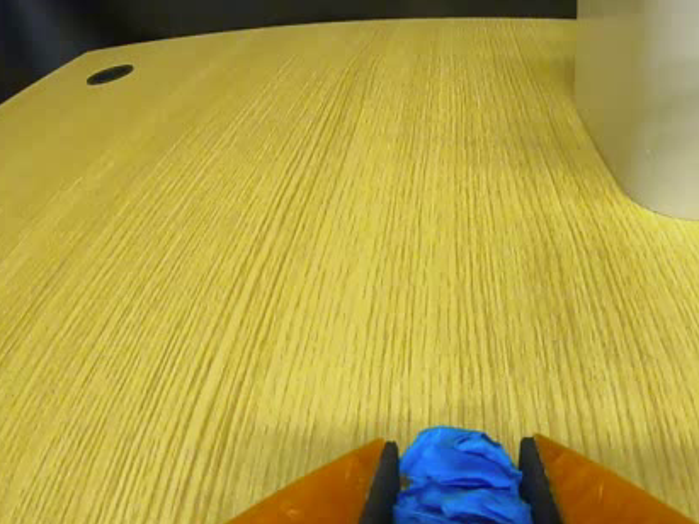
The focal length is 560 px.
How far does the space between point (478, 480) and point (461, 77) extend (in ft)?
1.128

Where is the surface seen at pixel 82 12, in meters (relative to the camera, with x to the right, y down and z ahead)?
(-0.364, -0.347, 0.573)

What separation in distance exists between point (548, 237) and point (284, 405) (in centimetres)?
13.1

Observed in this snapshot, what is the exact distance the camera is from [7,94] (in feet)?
2.131

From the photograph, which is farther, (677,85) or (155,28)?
(155,28)

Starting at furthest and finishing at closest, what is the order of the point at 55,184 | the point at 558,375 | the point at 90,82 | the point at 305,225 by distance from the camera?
the point at 90,82
the point at 55,184
the point at 305,225
the point at 558,375

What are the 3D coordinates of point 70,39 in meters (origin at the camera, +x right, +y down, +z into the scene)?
(-0.389, -0.318, 0.601)

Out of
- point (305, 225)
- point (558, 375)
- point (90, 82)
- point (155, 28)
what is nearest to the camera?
point (558, 375)

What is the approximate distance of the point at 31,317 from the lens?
0.689 feet

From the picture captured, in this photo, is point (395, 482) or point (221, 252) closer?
point (395, 482)

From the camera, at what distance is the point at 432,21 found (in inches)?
20.52

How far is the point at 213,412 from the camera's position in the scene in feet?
0.539

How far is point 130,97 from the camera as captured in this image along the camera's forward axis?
1.417 ft

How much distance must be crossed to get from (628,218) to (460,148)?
0.346 feet

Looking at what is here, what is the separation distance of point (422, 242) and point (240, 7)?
485mm

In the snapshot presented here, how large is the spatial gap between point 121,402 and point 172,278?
0.226 ft

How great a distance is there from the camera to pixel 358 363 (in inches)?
6.86

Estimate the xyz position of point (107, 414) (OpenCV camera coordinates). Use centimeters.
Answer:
(-8.5, 5.9, 16.7)

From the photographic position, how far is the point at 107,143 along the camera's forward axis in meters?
0.353

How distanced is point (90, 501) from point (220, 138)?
0.256m

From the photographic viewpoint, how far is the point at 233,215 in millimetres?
256

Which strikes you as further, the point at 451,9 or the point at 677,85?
the point at 451,9

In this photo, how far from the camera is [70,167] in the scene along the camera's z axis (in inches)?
12.93
